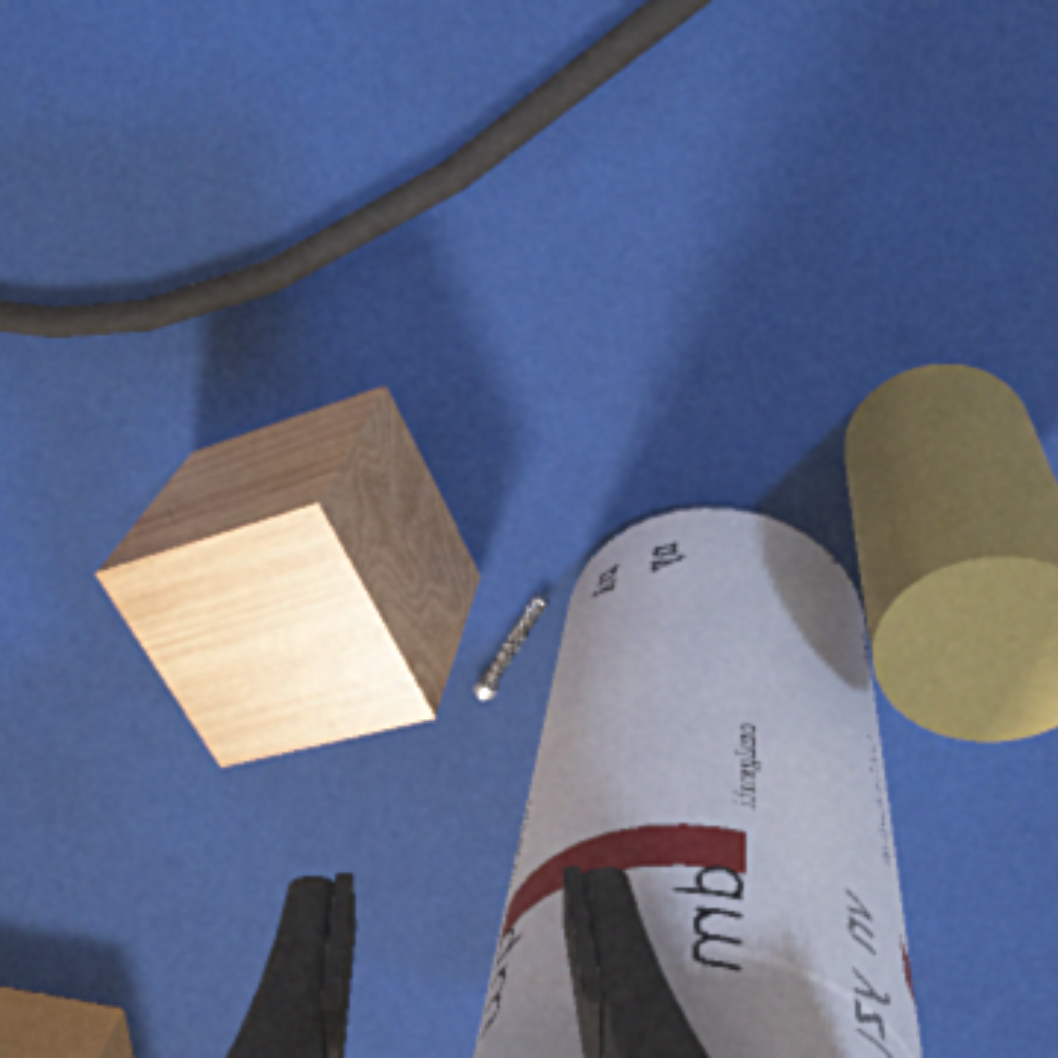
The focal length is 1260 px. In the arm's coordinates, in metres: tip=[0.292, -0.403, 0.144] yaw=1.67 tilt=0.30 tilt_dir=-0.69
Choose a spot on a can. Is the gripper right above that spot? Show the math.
Can: pixel (715, 797)
Spot straight below the gripper: (570, 454)
Offset right in the image: about 0.028 m
Offset up in the image: about -0.006 m
Image right, in the arm's axes = (cos(yaw), sin(yaw)) = (cos(1.67), sin(1.67)) = (-0.099, 0.995)
Image up, in the arm's axes = (-sin(yaw), cos(yaw)) = (-0.995, -0.099)
Move = offset right * image right + offset up * image up = 0.028 * (-0.099, 0.995) + (-0.006) * (-0.995, -0.099) = (0.003, 0.028) m
Target = tip + move = (0.292, -0.403) + (0.003, 0.028) = (0.295, -0.375) m
Length of the move = sqrt(0.003^2 + 0.028^2) = 0.028 m
Lined up (within 0.02 m)? 0.028 >= 0.02, so no
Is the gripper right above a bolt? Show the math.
Bolt: pixel (509, 648)
Spot straight below the gripper: (570, 454)
Offset right in the image: about -0.010 m
Offset up in the image: about -0.041 m
Image right, in the arm's axes = (cos(yaw), sin(yaw)) = (cos(1.67), sin(1.67)) = (-0.099, 0.995)
Image up, in the arm's axes = (-sin(yaw), cos(yaw)) = (-0.995, -0.099)
Move = offset right * image right + offset up * image up = -0.010 * (-0.099, 0.995) + (-0.041) * (-0.995, -0.099) = (0.042, -0.006) m
Target = tip + move = (0.292, -0.403) + (0.042, -0.006) = (0.334, -0.409) m
Length of the move = sqrt(0.042^2 + (-0.006)^2) = 0.042 m
Lined up (within 0.02 m)? 0.042 >= 0.02, so no
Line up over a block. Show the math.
Block: pixel (298, 583)
Spot straight below the gripper: (570, 454)
Offset right in the image: about -0.038 m
Offset up in the image: about -0.003 m
Image right, in the arm's axes = (cos(yaw), sin(yaw)) = (cos(1.67), sin(1.67)) = (-0.099, 0.995)
Image up, in the arm's axes = (-sin(yaw), cos(yaw)) = (-0.995, -0.099)
Move = offset right * image right + offset up * image up = -0.038 * (-0.099, 0.995) + (-0.003) * (-0.995, -0.099) = (0.007, -0.038) m
Target = tip + move = (0.292, -0.403) + (0.007, -0.038) = (0.299, -0.441) m
Length of the move = sqrt(0.007^2 + (-0.038)^2) = 0.039 m
Lined up before the move (within 0.02 m)? 0.039 >= 0.02, so no
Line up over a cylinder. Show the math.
Cylinder: pixel (971, 559)
Spot straight below the gripper: (570, 454)
Offset right in the image: about 0.055 m
Offset up in the image: about 0.020 m (measured parallel to the ground, though from here the point appears below the landing spot)
Image right, in the arm's axes = (cos(yaw), sin(yaw)) = (cos(1.67), sin(1.67)) = (-0.099, 0.995)
Image up, in the arm's axes = (-sin(yaw), cos(yaw)) = (-0.995, -0.099)
Move = offset right * image right + offset up * image up = 0.055 * (-0.099, 0.995) + 0.020 * (-0.995, -0.099) = (-0.025, 0.053) m
Target = tip + move = (0.292, -0.403) + (-0.025, 0.053) = (0.267, -0.350) m
Length of the move = sqrt((-0.025)^2 + 0.053^2) = 0.059 m
Lined up before the move (within 0.02 m)? 0.059 >= 0.02, so no
